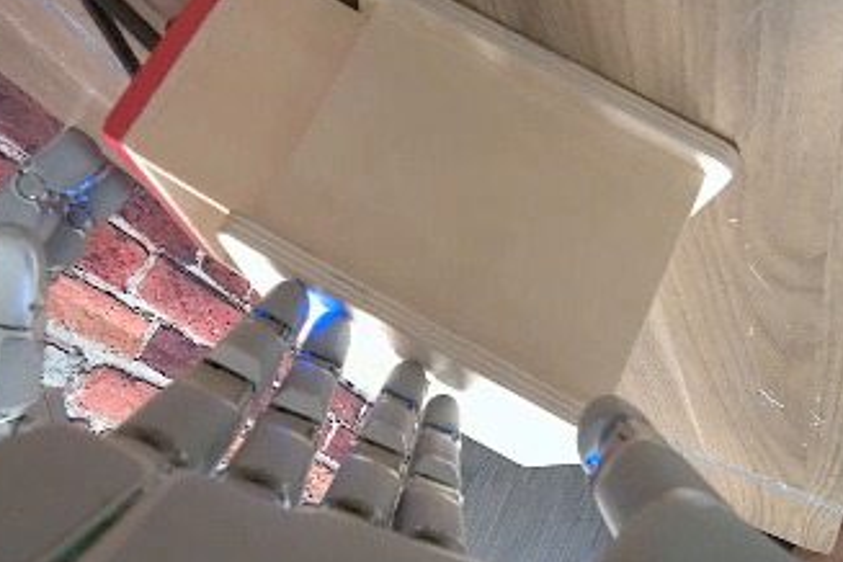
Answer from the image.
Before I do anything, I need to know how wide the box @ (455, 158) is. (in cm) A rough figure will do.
11 cm.

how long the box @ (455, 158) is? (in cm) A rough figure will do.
20 cm.

